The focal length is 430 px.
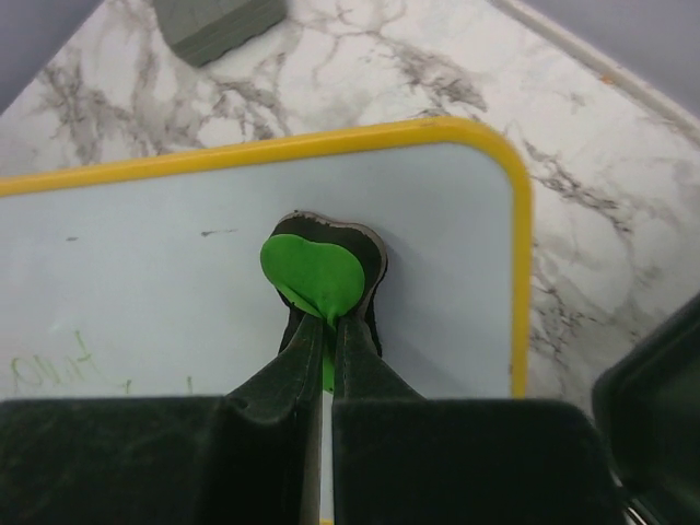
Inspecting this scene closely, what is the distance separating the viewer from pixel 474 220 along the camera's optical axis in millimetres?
130

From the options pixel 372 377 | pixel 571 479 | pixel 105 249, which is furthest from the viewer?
pixel 105 249

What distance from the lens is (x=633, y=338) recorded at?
287 millimetres

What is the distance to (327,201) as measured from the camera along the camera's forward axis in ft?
0.449

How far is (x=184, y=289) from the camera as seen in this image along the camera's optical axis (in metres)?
0.175

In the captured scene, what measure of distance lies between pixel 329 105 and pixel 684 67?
0.267 m

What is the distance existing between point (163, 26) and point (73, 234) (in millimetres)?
323

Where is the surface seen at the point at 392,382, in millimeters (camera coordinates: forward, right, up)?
(86, 8, -23)

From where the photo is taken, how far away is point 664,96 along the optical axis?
0.309 m

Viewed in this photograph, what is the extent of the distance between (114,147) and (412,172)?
441mm

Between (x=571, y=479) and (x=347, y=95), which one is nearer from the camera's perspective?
(x=571, y=479)

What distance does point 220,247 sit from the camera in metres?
0.158

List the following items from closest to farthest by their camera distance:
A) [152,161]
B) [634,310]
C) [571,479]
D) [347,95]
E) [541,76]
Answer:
[571,479] < [152,161] < [634,310] < [541,76] < [347,95]

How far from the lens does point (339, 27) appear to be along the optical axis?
15.70 inches

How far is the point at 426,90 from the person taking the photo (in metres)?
0.363

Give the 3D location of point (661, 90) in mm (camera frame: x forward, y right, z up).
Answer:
(309, 225, 127)

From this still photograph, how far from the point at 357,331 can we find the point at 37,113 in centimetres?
56.7

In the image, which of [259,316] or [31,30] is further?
[31,30]

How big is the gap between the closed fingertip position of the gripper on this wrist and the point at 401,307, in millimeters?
26

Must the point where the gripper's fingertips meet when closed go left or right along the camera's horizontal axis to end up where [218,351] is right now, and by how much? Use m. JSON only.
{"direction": "left", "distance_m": 0.056}

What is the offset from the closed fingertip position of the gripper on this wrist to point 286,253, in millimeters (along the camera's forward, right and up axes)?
(-22, -14, 23)

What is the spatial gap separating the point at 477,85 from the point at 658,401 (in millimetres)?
271

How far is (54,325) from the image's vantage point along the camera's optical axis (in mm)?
214

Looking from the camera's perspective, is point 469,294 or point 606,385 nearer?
point 469,294

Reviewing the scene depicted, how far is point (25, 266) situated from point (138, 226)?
7.2 cm

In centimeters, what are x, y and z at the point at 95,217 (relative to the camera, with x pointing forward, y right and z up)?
(16.2, -9.8, 1.8)

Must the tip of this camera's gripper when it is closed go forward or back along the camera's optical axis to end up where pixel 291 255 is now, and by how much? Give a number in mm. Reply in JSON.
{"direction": "back", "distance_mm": 22}
